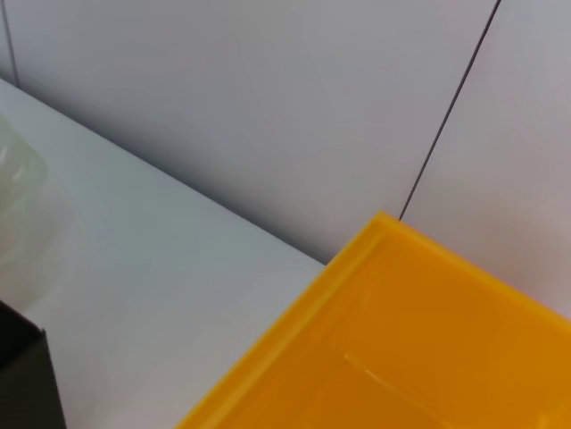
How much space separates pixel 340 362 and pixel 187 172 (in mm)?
221

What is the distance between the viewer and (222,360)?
350 millimetres

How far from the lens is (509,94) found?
30.1 centimetres

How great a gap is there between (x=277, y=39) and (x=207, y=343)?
0.206 m

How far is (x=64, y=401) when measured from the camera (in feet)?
1.031

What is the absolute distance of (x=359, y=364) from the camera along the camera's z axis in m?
0.365

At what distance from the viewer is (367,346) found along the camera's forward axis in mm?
355

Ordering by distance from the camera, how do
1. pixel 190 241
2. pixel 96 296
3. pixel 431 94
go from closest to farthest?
pixel 431 94 < pixel 96 296 < pixel 190 241

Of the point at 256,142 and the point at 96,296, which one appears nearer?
the point at 96,296

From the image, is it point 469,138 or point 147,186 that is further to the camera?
point 147,186

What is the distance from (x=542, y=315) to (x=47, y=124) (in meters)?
0.426

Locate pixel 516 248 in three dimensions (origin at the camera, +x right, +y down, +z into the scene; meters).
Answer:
(0.145, 0.022, 0.351)

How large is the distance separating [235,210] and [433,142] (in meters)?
0.198

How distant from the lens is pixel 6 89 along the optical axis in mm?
511

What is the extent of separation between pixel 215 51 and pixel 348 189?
139 mm

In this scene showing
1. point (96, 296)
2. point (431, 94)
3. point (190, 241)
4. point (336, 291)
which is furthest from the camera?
point (190, 241)

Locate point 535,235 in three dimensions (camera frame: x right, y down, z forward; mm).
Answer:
(152, 12, 339)

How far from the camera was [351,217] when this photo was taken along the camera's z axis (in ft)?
1.348

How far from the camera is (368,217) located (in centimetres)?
40.4

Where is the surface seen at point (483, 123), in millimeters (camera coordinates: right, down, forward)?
(112, -53, 318)

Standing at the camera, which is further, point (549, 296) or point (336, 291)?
point (549, 296)

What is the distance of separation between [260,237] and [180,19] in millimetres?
173

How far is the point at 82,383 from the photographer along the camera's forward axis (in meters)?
0.324
